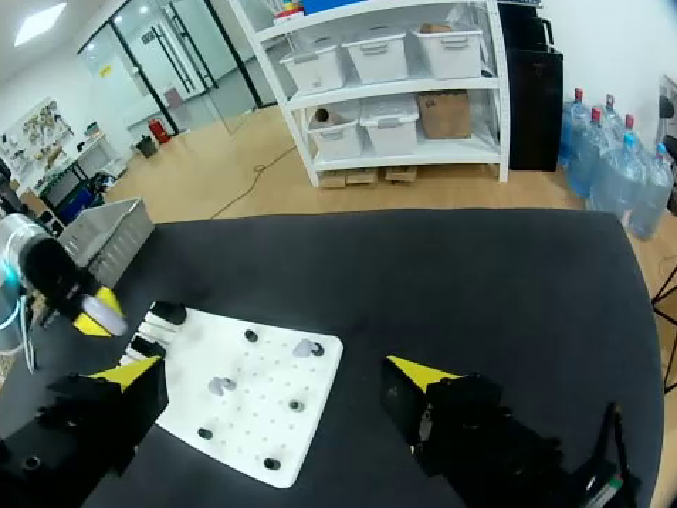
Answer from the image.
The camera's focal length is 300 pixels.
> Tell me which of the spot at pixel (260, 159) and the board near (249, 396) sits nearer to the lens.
The board near (249, 396)
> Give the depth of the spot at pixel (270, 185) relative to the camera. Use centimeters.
Approx. 202.9 centimeters
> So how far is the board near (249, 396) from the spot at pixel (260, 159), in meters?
Approx. 2.352 meters
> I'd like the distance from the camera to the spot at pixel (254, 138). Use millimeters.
Approx. 2712 millimeters
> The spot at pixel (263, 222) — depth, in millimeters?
Approx. 468 millimeters
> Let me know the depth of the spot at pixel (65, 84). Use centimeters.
Approx. 248.0 centimeters
